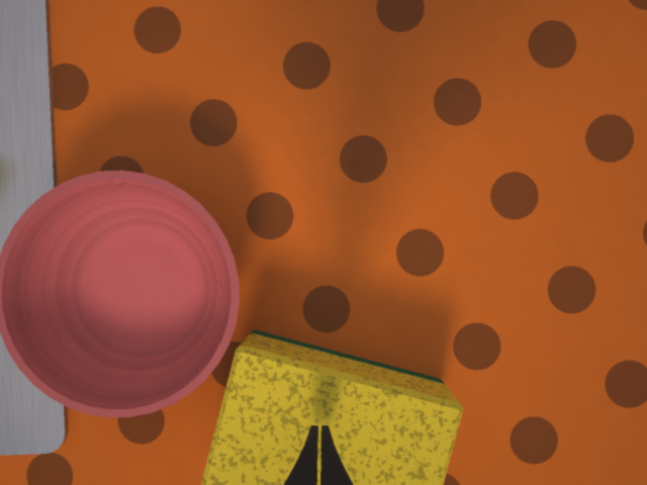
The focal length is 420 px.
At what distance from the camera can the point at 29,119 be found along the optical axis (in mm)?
181

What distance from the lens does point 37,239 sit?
161 mm

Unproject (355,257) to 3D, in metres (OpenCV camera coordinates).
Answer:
(0.014, 0.006, 0.182)

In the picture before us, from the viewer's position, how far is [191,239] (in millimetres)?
173

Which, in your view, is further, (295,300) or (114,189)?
(295,300)

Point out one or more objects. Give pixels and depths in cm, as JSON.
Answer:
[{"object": "sponge", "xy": [339, 394], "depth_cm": 15.2}, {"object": "bowl", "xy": [117, 294], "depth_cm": 17.7}]

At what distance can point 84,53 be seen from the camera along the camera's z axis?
0.183m

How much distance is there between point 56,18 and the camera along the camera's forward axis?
0.183 m

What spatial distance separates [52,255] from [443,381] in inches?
6.67

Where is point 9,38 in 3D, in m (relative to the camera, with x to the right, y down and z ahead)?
(-0.135, -0.088, 0.181)

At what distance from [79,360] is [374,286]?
123mm

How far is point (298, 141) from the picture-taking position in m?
0.182

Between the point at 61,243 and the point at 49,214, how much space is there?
0.047 ft

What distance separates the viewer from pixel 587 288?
0.180m

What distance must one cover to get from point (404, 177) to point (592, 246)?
0.086 metres

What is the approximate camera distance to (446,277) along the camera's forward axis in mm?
181
